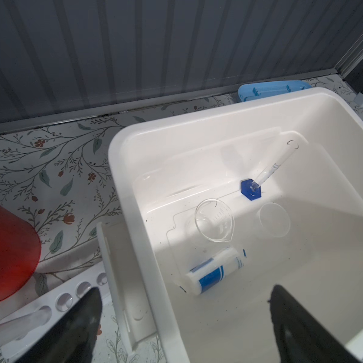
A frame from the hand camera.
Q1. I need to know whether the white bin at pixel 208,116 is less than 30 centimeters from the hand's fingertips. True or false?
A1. True.

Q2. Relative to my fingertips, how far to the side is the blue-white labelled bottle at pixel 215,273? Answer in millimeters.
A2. right 45

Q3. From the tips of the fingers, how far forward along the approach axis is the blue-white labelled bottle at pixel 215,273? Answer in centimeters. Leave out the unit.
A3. 14.1

